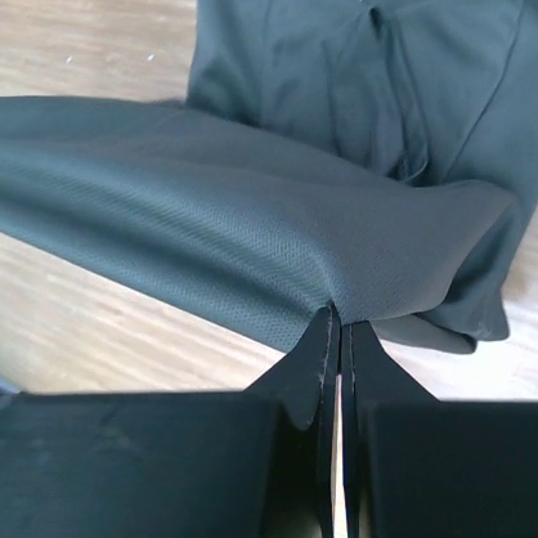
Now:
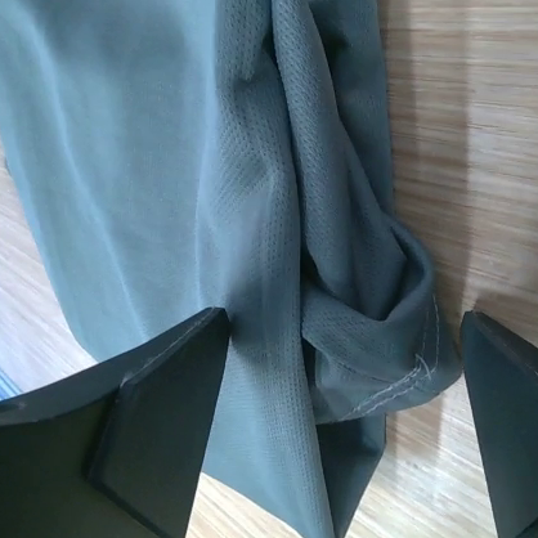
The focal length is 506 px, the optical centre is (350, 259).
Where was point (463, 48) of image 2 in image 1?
out of view
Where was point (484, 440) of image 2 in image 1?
on the gripper
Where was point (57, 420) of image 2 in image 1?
on the gripper
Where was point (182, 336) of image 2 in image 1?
on the gripper
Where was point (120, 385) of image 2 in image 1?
on the gripper
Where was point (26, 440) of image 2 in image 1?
on the gripper
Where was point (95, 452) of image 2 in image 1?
on the gripper
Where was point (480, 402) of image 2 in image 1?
on the gripper
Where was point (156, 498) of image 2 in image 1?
on the gripper
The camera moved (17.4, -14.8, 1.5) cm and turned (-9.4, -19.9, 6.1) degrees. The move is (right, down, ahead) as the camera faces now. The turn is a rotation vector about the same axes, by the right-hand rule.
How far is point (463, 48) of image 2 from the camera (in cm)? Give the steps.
In image 1: out of view, so can't triangulate
Depth ≈ 12.6 cm
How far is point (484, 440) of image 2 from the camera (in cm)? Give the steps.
In image 1: it moves with the camera, so can't triangulate
Depth ≈ 12.3 cm
